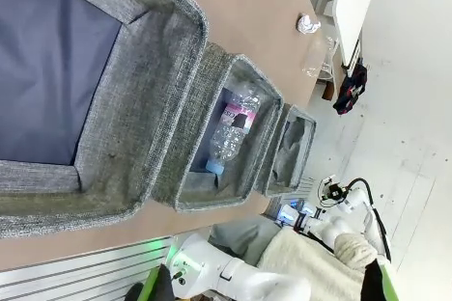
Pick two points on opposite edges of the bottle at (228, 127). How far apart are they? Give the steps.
True size ≈ 5.0 cm
Opposite edges: (219, 123), (245, 134)
Size in pixels = √((245 − 219)² + (134 − 123)²) = 28 px
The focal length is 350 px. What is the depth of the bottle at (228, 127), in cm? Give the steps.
Distance = focal length × true size ÷ size in pixels = 350 × 5.0 ÷ 28 = 62.5 cm
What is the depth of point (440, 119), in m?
3.286
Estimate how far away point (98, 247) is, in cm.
43.7
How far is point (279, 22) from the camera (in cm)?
68.0
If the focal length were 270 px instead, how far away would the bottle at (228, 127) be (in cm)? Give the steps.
Distance = focal length × true size ÷ size in pixels = 270 × 5.0 ÷ 28 = 48.2 cm
